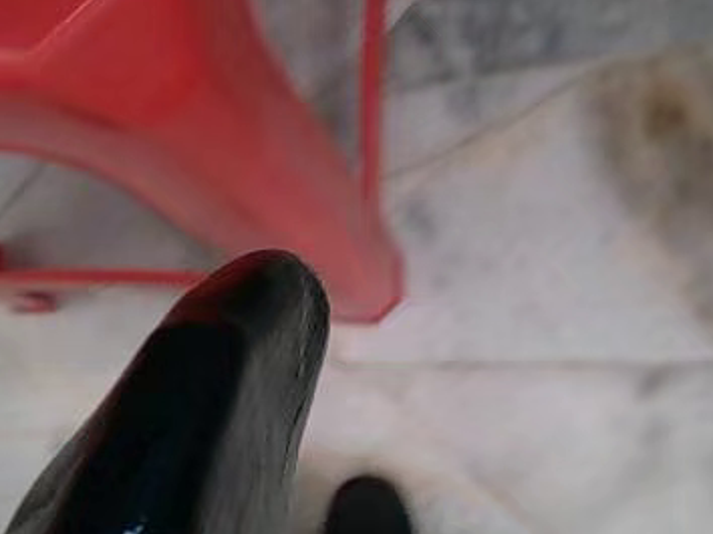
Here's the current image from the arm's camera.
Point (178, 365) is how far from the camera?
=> From the lens, point (178, 365) is about 70 millimeters away.
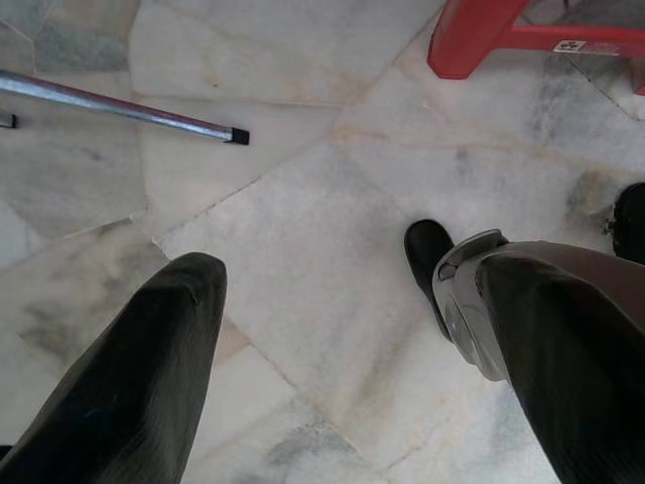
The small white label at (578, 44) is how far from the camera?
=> From the lens, the small white label at (578, 44) is about 463 millimeters away.
